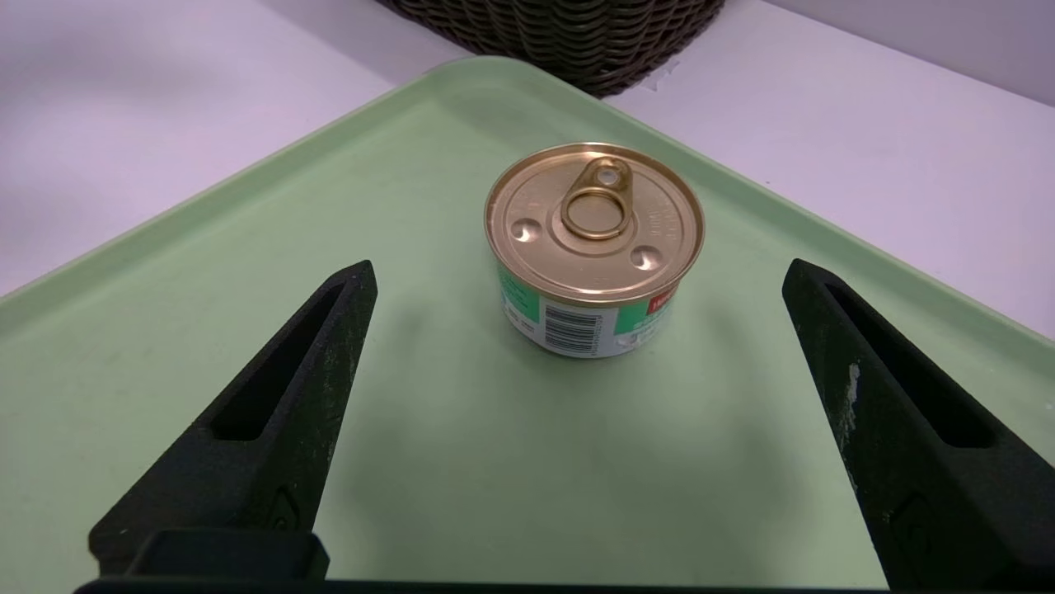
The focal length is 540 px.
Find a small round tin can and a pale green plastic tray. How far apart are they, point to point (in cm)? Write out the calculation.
Small round tin can: at (595, 215), depth: about 16.8 cm
Pale green plastic tray: at (635, 469), depth: about 15.4 cm
Offset across the image: about 7.6 cm
Depth offset = 16.8 - 15.4 = 1.4 cm
Distance = sqrt(offset across the image^2 + depth offset^2) = sqrt(7.6^2 + 1.4^2) = 7.7 cm
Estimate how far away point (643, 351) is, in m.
0.18
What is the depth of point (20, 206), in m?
0.22
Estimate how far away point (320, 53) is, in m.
0.29
